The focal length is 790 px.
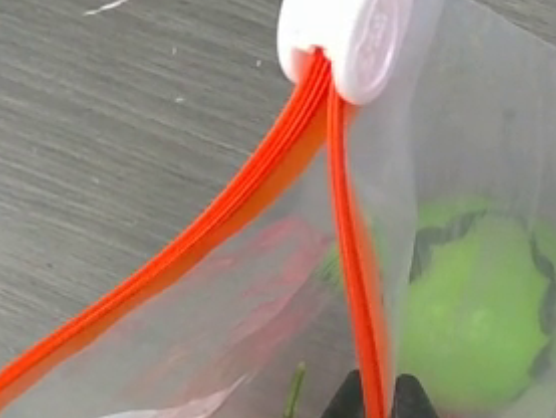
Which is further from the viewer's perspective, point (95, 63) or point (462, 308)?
point (95, 63)

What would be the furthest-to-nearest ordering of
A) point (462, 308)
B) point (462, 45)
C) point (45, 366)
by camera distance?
point (45, 366)
point (462, 45)
point (462, 308)

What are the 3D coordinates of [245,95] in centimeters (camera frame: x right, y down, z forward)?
(-1.4, -5.4, 39.4)

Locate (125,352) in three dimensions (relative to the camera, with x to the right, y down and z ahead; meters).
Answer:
(-0.072, 0.069, 0.386)

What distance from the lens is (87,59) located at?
0.417 metres

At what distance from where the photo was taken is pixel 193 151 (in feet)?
1.301

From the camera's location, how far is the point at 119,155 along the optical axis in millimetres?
405

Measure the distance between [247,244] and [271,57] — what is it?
3.62 inches

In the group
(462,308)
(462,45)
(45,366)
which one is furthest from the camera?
(45,366)

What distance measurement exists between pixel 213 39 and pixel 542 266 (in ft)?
0.632

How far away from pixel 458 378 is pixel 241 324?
104 millimetres

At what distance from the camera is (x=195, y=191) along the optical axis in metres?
0.393

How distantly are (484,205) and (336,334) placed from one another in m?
0.090

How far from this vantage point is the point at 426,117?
367mm

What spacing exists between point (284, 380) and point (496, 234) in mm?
118

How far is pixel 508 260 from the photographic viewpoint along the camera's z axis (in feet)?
1.140

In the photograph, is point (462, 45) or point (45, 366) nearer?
point (462, 45)

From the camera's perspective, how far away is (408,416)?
0.113 meters

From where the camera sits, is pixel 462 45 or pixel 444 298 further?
pixel 462 45

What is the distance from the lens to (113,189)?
0.403m

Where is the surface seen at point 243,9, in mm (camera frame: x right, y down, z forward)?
(-15, -96, 401)

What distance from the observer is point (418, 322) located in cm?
34.3

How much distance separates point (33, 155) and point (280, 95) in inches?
5.02
